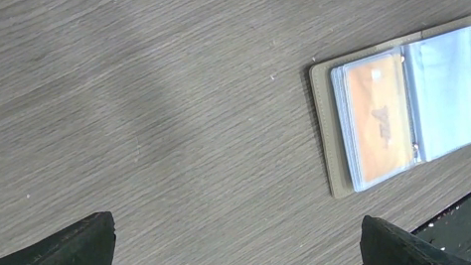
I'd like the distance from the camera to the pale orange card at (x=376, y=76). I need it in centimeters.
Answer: Maybe 31 centimeters.
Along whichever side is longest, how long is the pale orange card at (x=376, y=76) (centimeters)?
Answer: It's about 9 centimeters long.
